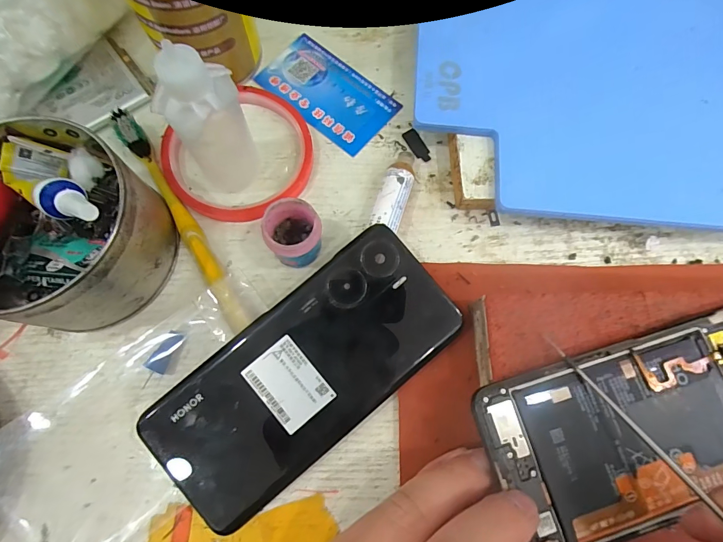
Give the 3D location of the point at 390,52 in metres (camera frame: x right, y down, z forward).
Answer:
(0.021, -0.154, 0.271)

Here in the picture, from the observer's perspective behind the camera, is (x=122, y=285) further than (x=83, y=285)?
Yes

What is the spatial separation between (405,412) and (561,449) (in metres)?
0.07

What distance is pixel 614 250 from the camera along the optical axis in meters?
0.24

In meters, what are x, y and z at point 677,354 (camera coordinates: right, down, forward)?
(0.149, 0.039, 0.181)

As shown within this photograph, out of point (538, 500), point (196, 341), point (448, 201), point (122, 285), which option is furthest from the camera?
point (448, 201)

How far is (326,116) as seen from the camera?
0.832 ft

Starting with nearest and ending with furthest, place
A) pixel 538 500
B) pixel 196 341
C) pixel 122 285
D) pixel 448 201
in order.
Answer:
1. pixel 538 500
2. pixel 122 285
3. pixel 196 341
4. pixel 448 201

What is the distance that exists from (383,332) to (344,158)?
0.12 meters

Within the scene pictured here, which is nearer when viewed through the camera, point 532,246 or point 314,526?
point 314,526

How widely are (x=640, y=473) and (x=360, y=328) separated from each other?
13.8 centimetres

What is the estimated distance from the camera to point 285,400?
7.65 inches

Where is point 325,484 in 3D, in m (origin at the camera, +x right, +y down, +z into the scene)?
(-0.018, 0.110, 0.197)

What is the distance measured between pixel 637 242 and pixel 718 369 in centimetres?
8.5

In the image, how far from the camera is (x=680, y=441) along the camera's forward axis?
6.72 inches

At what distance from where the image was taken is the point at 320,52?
0.877 ft

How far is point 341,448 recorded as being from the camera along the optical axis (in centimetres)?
20.2

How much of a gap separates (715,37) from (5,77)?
0.44m

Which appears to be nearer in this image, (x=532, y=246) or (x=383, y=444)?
(x=383, y=444)

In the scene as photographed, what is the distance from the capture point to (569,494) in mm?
163

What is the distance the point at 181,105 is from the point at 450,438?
0.685ft

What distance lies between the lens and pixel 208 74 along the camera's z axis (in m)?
0.17
